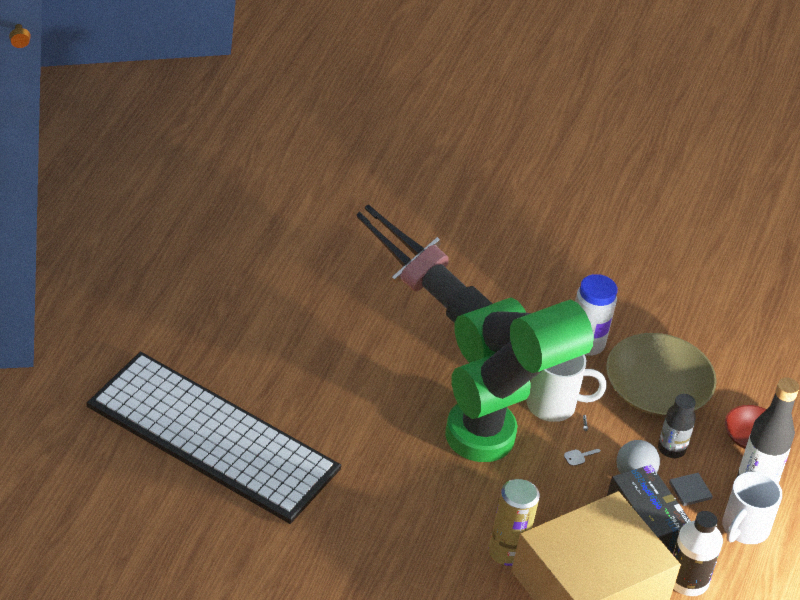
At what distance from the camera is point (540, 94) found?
4341mm

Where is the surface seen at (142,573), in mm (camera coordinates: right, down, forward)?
(-353, 375, 3529)

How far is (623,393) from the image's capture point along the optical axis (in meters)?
3.856

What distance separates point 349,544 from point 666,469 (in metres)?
0.501

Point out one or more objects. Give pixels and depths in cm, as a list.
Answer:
- bowl (659, 372): 390.9 cm
- ball (637, 456): 370.9 cm

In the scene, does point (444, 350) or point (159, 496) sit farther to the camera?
point (444, 350)

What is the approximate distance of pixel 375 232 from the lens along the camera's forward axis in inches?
151.88

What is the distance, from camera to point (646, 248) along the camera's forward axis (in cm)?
410.5

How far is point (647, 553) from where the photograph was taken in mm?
3549

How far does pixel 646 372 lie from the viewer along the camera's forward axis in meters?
3.906

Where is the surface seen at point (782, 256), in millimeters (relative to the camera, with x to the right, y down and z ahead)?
(614, -70, 4129)

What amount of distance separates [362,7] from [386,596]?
1283mm

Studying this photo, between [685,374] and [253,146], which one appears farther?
[253,146]

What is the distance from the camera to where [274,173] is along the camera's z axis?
4126 millimetres

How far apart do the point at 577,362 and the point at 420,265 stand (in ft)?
0.896

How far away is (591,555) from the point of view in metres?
3.535

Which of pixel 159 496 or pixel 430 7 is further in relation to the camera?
pixel 430 7

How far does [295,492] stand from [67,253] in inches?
23.03
